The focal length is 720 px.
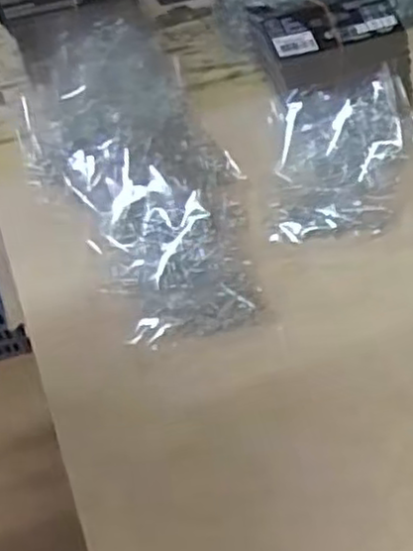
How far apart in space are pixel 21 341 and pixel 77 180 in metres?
0.739

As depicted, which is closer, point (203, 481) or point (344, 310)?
point (203, 481)

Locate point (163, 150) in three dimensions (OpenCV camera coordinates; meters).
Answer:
(-0.030, -0.089, 0.507)

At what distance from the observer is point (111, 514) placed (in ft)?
1.251

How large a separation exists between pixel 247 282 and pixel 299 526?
0.150 meters

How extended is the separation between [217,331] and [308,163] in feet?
0.503

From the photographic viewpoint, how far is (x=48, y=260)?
0.485 meters

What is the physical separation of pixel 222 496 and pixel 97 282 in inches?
6.35

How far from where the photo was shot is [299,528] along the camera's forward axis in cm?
37.2

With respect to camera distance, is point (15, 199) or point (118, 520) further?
point (15, 199)

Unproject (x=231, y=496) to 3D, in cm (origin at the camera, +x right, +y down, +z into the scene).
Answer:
(1.3, 11.5, 38.2)

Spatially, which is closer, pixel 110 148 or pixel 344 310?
pixel 344 310

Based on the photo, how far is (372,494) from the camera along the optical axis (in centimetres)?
38.2

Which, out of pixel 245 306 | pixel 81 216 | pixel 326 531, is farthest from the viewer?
pixel 81 216

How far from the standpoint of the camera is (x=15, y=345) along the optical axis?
1192mm

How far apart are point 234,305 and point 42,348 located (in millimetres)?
123

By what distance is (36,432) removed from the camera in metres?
1.165

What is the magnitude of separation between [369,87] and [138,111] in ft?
0.552

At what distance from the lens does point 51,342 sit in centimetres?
45.0

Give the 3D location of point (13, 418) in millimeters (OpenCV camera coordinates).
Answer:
(-318, 234, 1188)

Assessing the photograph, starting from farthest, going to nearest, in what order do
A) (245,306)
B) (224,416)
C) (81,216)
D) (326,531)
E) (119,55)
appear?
(119,55) → (81,216) → (245,306) → (224,416) → (326,531)

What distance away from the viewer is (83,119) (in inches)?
20.34

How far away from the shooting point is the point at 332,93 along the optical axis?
0.514m
